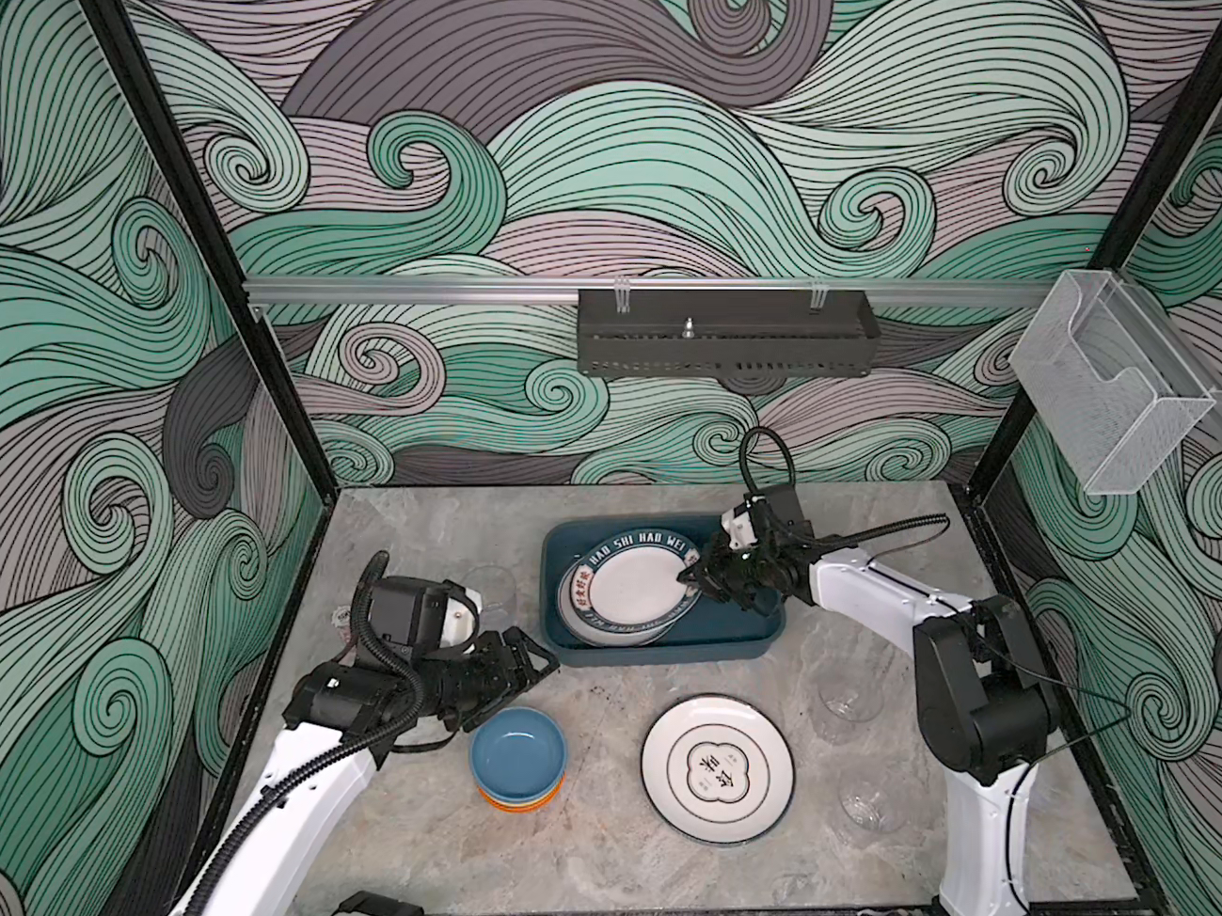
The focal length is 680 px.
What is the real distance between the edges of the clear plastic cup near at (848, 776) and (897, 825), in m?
0.081
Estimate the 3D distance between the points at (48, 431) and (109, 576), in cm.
17.0
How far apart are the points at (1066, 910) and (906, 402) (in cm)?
76.9
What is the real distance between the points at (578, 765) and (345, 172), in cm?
82.6
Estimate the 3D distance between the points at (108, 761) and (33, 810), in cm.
9.7
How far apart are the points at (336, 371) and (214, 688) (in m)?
0.516
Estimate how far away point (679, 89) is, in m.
0.806
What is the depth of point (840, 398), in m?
1.154
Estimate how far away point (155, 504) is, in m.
0.832
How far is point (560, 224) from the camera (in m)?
0.936
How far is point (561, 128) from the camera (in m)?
0.843
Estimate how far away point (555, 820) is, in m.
0.863
